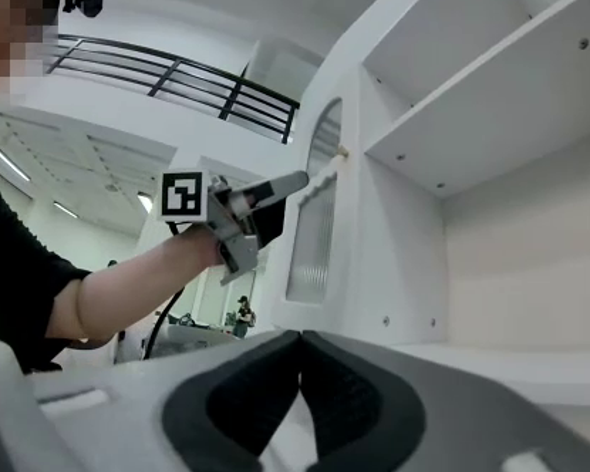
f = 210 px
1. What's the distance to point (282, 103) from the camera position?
2.47m.
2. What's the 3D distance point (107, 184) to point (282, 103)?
3.03m.
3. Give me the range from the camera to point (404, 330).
0.31m.
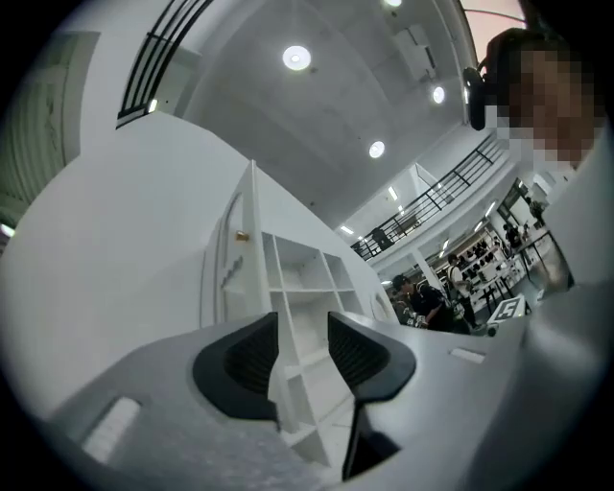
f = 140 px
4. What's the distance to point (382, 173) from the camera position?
5.16m.
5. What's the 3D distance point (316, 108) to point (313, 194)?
3.11m.
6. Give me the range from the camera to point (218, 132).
3.26m.
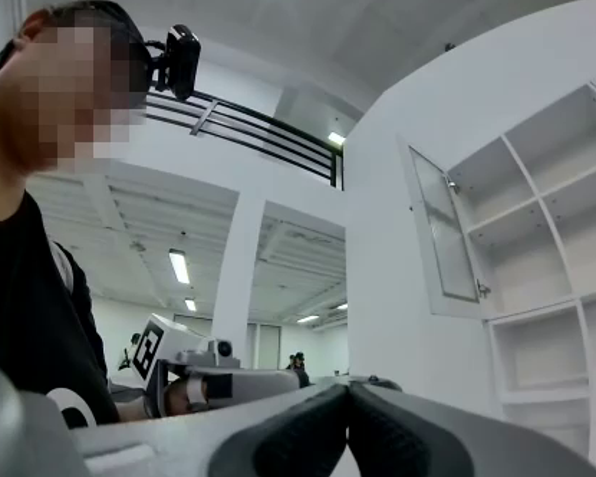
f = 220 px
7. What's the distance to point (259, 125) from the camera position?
2.47m.
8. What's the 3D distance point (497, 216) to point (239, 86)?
3.71m.
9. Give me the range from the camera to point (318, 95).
3.47m.
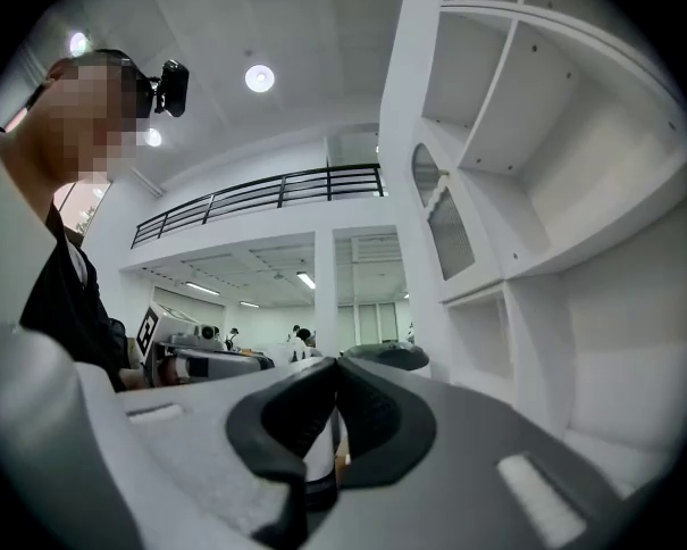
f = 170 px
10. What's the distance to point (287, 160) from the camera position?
3.12m.
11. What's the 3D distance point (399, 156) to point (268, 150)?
3.38m.
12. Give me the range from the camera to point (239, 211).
2.54m.
